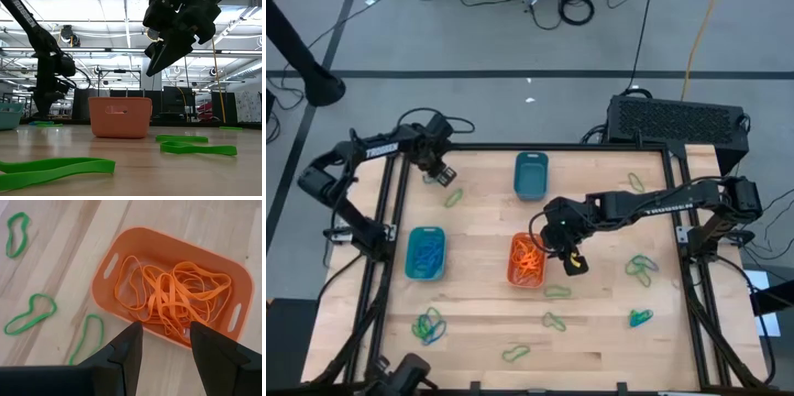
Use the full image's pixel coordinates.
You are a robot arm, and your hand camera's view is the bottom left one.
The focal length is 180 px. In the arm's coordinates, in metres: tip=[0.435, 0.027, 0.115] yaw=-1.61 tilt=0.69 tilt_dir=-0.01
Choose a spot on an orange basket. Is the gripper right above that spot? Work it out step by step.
Orange basket: pixel (117, 261)
Where the gripper would land: (159, 344)
Error right in the picture ≈ -0.051 m
Error up in the picture ≈ 0.092 m
Picture right, in the arm's axes = (cos(yaw), sin(yaw)) = (cos(-1.61), sin(-1.61)) = (-0.039, -0.999)
Picture up, in the arm's axes = (-sin(yaw), cos(yaw)) = (0.999, -0.039)
Move = error right × picture right + error up × picture up = -0.051 × (-0.039, -0.999) + 0.092 × (0.999, -0.039) = (0.094, 0.047) m
Goal = tip + move = (0.435, 0.027) + (0.094, 0.047) = (0.529, 0.074) m
Distance to move = √(0.094² + 0.047²) = 0.105 m
Lined up (within 0.02 m)? 0.105 ≥ 0.02, so no
